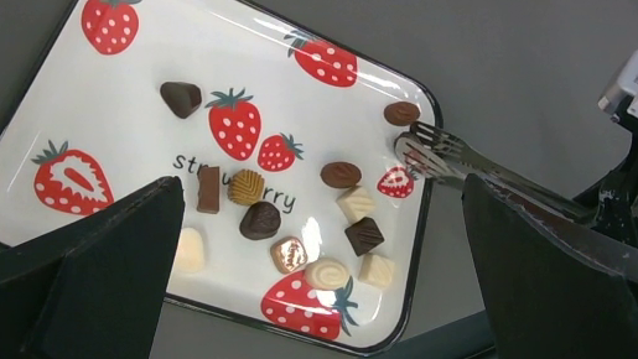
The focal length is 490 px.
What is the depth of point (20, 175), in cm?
34.5
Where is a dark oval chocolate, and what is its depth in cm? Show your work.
Location: (260, 222)
Edge pixels: (252, 239), (270, 203)
Apparent span = sqrt((270 - 252)**2 + (239 - 203)**2) = 40 px
Real span ~ 3.3 cm
Distance from the camera = focal length * real span / apparent span = 490 * 3.3 / 40 = 40.4 cm
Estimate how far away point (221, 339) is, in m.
0.371
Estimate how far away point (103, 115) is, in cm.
38.0
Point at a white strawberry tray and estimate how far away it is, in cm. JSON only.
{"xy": [91, 135], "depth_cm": 37.2}
